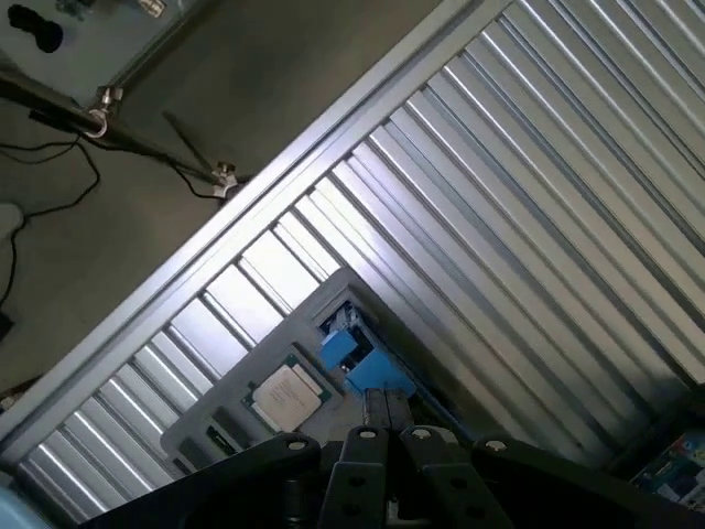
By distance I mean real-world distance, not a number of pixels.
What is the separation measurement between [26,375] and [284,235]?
48.91 inches

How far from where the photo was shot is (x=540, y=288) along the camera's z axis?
34.3 centimetres

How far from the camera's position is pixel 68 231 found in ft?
3.838

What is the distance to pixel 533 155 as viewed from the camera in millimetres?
340

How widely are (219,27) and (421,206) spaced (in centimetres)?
107.6

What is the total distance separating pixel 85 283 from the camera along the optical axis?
46.31 inches

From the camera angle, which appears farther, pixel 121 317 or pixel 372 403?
pixel 121 317

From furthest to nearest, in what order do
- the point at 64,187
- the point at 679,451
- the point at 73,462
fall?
1. the point at 64,187
2. the point at 73,462
3. the point at 679,451

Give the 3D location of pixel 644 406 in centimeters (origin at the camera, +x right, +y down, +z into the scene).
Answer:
(23.7, 11.1, 34.7)

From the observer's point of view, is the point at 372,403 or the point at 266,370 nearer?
the point at 372,403

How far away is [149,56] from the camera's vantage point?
1044 mm

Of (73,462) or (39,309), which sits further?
(39,309)

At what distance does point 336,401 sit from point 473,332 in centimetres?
12.1

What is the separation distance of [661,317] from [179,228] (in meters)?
1.101

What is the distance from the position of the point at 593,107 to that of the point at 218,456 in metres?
0.405

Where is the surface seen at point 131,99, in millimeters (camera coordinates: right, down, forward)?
(-590, -454, 1150)

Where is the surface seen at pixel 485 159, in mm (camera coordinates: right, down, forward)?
(106, -87, 343)

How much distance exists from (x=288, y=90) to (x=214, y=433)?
1019 millimetres

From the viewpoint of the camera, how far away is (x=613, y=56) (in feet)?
1.111

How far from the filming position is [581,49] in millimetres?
338

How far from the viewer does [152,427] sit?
34.6cm

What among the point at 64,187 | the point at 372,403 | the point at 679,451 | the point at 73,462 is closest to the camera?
the point at 372,403

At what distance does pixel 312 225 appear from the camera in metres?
0.342
